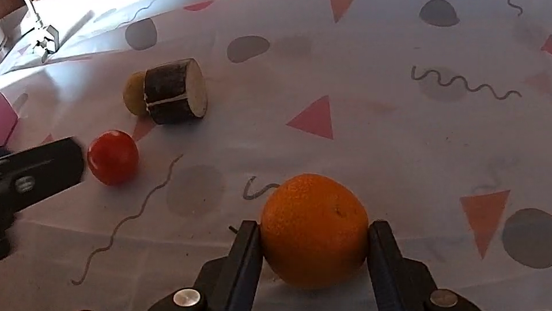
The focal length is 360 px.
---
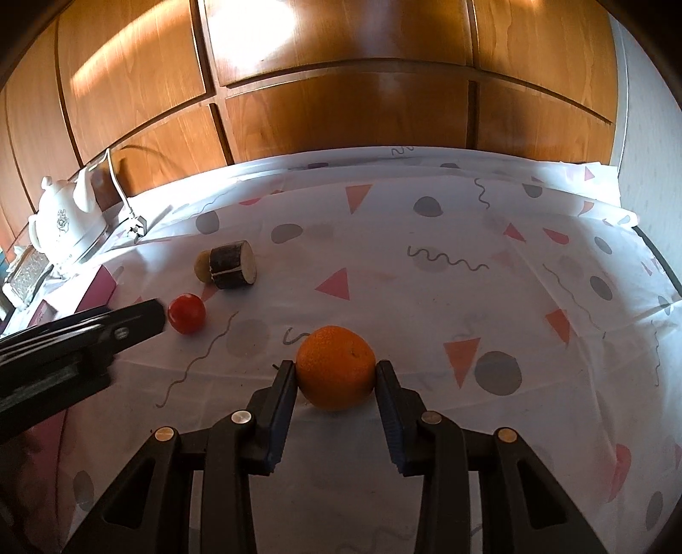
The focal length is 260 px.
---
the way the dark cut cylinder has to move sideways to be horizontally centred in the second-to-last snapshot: right.
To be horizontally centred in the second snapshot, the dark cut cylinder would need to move right.
